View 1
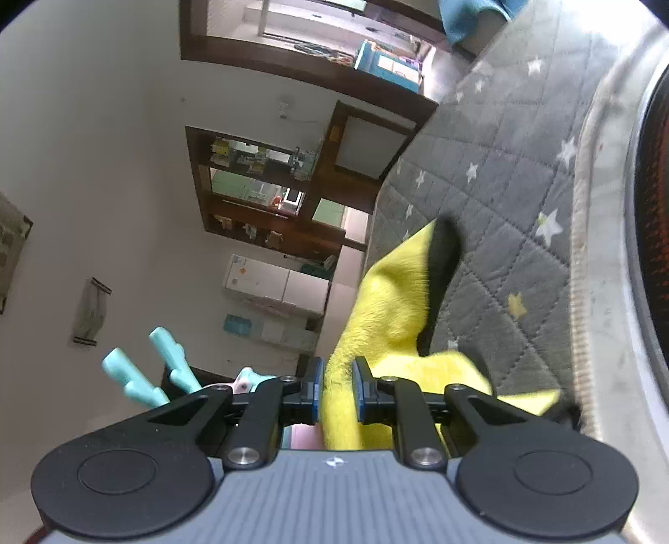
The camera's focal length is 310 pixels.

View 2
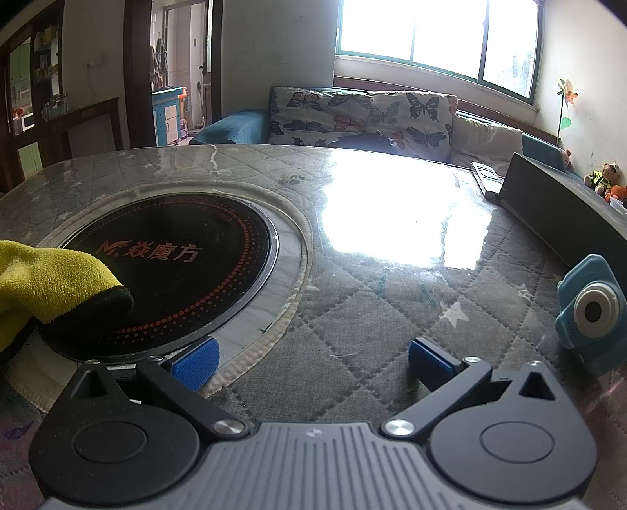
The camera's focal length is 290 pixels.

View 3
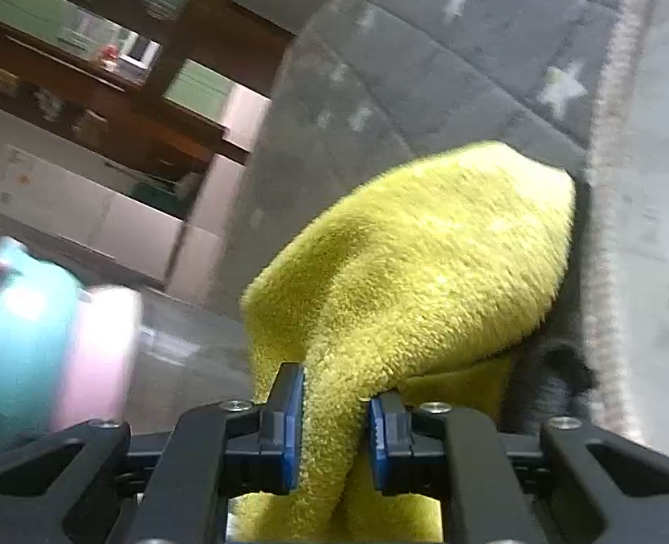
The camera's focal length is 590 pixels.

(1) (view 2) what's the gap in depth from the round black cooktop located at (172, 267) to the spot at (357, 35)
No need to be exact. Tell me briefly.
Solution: Around 5 feet deeper.
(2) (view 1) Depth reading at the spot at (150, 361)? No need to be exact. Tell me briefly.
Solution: 12 feet or so.
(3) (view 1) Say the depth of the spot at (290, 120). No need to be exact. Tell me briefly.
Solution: Close to 7 feet.
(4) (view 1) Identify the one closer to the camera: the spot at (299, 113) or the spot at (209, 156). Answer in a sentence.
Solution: It looks like the spot at (299, 113) is nearer.
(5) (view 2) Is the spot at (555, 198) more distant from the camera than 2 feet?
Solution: no
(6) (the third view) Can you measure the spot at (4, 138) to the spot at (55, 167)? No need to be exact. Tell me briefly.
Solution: Around 2 feet, point to point.
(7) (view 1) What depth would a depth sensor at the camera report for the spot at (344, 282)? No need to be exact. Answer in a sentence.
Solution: The spot at (344, 282) sits about 12 feet away.
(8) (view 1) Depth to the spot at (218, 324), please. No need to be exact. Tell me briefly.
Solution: 14 feet, roughly.
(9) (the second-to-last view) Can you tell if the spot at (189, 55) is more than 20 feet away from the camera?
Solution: no
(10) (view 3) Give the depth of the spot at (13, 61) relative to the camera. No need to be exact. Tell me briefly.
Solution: Roughly 12 feet from the viewpoint.
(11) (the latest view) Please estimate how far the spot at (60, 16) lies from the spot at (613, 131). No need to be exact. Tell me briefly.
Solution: approx 14 feet
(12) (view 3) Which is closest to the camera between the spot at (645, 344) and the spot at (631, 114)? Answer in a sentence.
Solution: It looks like the spot at (645, 344) is nearer.
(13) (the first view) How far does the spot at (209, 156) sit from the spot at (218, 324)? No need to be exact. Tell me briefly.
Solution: About 8 feet, straight-line.
